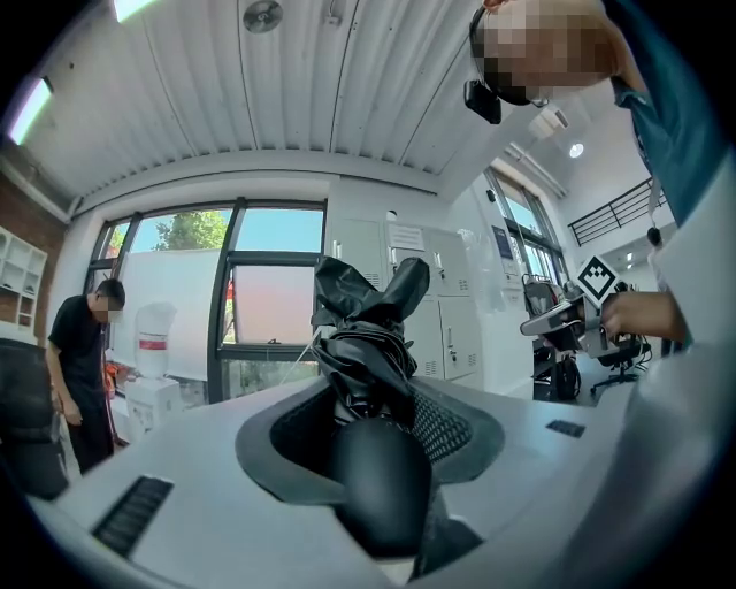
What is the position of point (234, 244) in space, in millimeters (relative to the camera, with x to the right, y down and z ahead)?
(-1378, -490, 1483)

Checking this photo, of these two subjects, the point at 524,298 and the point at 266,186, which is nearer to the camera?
the point at 266,186

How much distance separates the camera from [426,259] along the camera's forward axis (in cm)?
101.4

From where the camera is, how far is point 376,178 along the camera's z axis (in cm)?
169.1

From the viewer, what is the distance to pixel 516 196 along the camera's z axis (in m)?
3.362

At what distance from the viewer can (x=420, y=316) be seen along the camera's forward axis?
0.906 metres

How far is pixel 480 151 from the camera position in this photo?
120.4 cm

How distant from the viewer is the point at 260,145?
1304mm

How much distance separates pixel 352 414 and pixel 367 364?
3.2 centimetres

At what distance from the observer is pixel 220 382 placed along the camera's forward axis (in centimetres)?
117.3

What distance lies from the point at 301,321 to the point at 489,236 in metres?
2.508

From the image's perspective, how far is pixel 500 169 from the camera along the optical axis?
3446 mm

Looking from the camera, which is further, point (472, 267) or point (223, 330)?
point (223, 330)

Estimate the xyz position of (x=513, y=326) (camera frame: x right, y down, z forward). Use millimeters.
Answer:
(1049, 246, 1034)

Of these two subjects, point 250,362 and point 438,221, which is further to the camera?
point 438,221

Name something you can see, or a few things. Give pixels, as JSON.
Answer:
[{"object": "umbrella", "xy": [362, 335]}]

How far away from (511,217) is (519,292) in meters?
2.026

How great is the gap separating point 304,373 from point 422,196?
2.282m
